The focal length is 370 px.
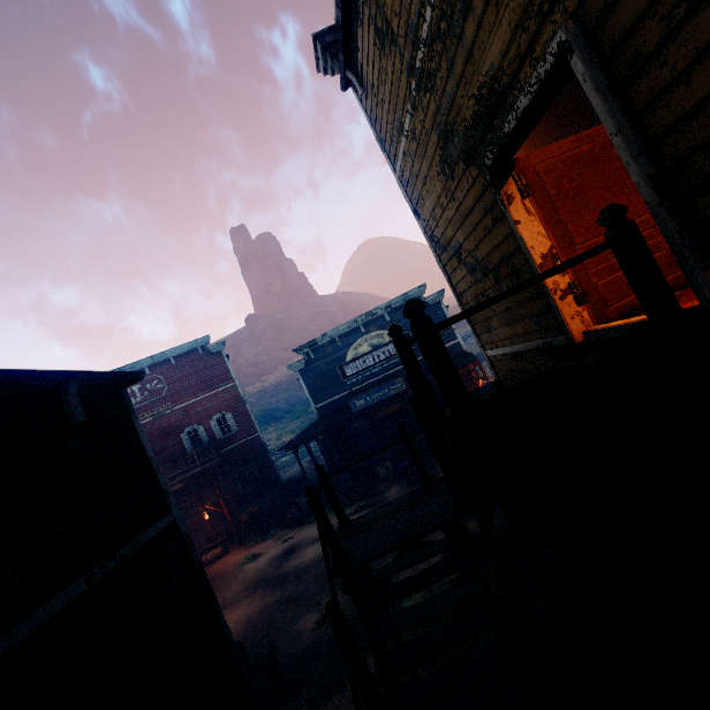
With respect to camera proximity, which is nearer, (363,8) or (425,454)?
(363,8)

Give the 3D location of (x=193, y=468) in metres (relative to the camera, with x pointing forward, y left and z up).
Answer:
(22.79, 10.08, -7.08)

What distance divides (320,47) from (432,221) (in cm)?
424

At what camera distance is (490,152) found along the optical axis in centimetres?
404

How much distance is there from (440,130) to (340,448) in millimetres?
19920

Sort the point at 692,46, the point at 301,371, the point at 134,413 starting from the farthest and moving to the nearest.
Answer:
the point at 301,371 → the point at 134,413 → the point at 692,46

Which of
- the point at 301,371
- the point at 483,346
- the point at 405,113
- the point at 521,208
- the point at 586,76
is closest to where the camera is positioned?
the point at 586,76

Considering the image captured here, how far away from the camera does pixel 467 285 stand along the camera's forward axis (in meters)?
6.60

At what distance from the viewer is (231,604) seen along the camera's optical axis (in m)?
13.7

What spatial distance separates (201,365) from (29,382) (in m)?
23.4

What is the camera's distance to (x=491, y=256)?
17.5 feet

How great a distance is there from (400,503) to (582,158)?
18.5ft

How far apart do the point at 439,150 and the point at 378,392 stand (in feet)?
53.2

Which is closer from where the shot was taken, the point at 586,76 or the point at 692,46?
the point at 692,46

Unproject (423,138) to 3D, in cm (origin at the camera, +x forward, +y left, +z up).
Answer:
(567, -105, 330)

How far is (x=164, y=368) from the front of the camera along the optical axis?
25272mm

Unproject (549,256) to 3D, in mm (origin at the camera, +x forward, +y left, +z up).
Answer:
(4179, -2184, 1105)

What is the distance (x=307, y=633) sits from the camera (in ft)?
32.6

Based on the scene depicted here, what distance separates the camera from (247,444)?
25.9 m

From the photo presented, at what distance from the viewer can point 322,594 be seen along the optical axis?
11.5 m

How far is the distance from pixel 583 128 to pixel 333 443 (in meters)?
19.7

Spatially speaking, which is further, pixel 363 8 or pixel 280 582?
pixel 280 582

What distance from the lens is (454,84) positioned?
430cm
